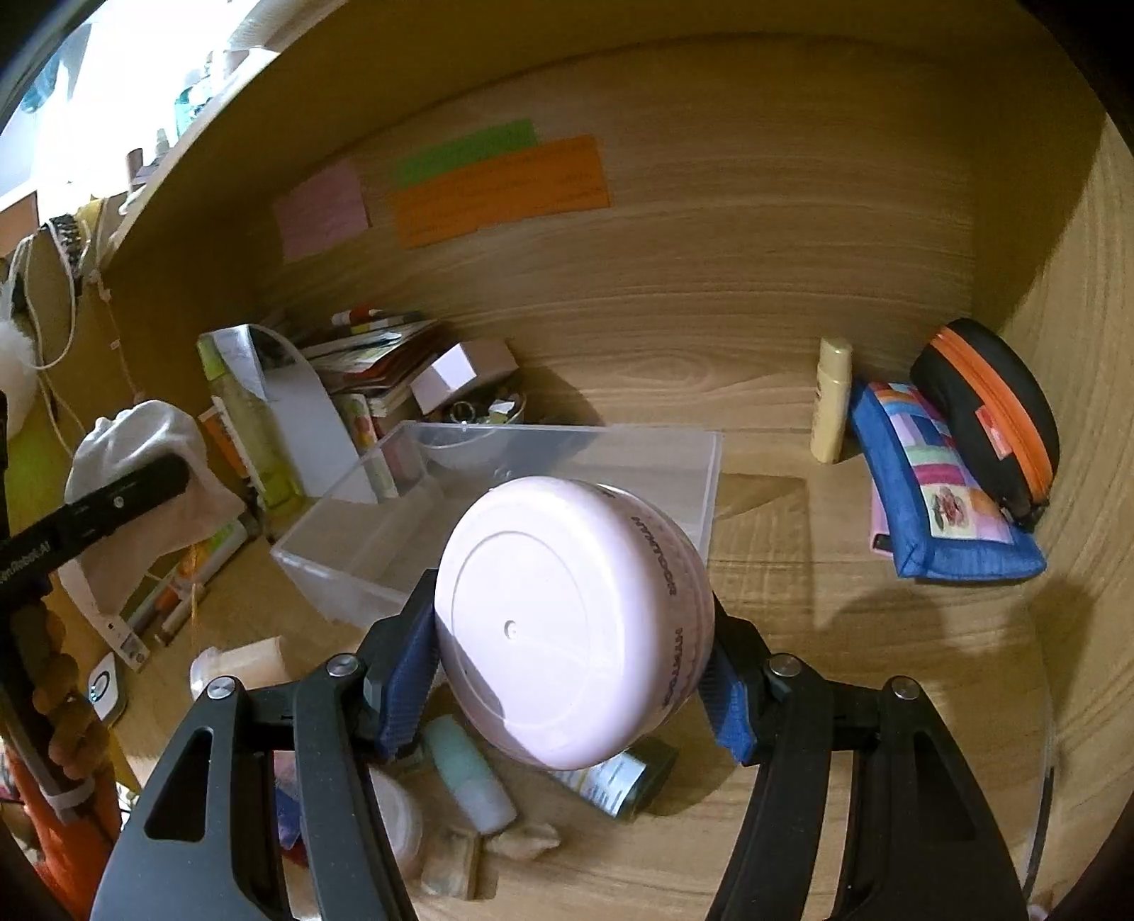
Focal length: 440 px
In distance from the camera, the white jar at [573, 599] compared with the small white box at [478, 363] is closer.
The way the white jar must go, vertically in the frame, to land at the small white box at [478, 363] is up.
